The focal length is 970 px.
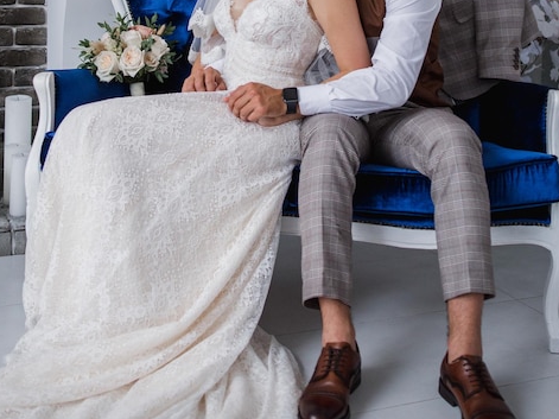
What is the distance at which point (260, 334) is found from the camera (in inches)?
96.2

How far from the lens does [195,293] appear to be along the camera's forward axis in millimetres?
2296

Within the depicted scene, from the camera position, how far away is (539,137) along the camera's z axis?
8.58 ft

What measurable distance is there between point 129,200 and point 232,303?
0.34m

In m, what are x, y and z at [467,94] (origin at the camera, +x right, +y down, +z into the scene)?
(0.53, -0.33, 2.78)

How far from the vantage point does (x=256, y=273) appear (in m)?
2.32

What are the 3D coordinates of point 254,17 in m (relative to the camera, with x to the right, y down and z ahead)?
(-0.06, -0.50, 2.53)

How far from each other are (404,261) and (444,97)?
792mm

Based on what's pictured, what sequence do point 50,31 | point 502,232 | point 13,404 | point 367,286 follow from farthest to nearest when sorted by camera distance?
point 50,31, point 367,286, point 502,232, point 13,404

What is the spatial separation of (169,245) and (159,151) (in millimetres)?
222

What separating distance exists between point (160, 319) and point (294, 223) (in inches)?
17.6

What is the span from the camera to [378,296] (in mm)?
2930

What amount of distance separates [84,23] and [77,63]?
178mm

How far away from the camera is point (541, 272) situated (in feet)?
10.4

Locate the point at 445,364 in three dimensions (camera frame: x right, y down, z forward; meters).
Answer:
(0.37, 0.34, 2.17)

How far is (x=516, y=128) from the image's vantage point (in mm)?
2717

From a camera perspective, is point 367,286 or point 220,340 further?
point 367,286

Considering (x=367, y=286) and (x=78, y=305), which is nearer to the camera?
(x=78, y=305)

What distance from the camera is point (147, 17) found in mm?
3178

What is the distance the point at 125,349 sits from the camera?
7.00 ft

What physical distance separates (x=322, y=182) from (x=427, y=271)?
3.51 feet

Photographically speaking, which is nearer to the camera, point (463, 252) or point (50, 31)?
point (463, 252)

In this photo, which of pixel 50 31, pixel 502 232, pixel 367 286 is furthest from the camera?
pixel 50 31
